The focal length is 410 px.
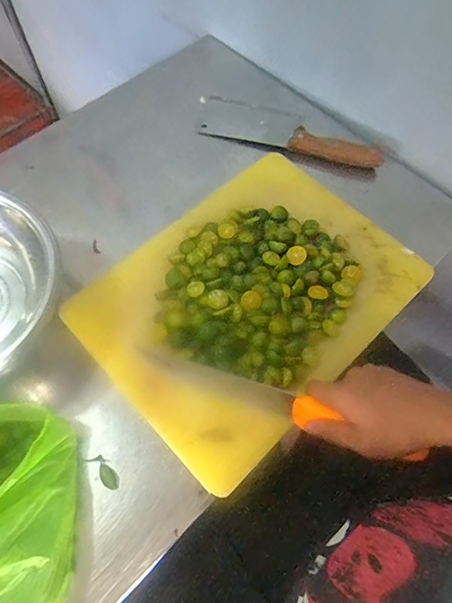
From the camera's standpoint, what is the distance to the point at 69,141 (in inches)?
25.97

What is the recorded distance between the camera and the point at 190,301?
515 mm

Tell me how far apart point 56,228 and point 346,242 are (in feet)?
1.351

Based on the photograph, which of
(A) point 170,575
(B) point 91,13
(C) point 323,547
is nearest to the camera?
(C) point 323,547

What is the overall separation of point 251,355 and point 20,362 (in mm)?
279

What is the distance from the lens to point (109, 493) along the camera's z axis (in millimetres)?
448

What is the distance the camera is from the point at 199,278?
52.6 centimetres

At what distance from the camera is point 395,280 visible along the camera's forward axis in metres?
0.530

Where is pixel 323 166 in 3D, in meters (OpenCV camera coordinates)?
(0.153, -0.211, 0.648)

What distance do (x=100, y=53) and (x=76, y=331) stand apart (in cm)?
85.5

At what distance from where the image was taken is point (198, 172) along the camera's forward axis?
65.0 cm

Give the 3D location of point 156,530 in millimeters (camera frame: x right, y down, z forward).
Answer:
(-74, 243, 442)

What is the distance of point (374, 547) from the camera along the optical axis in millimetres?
338

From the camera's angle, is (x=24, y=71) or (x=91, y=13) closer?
(x=91, y=13)

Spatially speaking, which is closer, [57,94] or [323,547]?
[323,547]

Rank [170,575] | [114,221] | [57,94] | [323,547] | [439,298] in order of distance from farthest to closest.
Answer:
[57,94]
[439,298]
[114,221]
[170,575]
[323,547]

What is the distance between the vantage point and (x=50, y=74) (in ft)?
4.543

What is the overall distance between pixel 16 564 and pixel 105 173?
517mm

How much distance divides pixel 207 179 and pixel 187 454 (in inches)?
16.02

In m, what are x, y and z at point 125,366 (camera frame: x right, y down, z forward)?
(-0.117, 0.075, 0.483)

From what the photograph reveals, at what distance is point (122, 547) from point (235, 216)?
1.334 feet

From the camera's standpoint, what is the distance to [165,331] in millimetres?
499

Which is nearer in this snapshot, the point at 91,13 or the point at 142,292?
the point at 142,292
